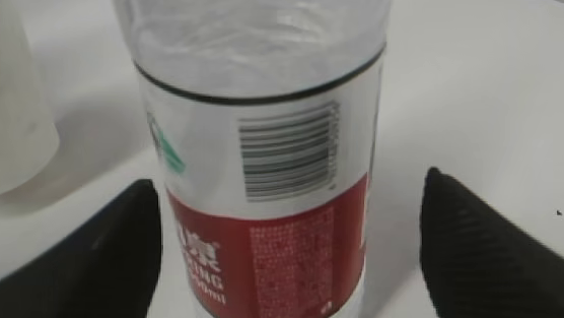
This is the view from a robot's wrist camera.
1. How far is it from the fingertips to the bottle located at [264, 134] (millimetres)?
About 27 mm
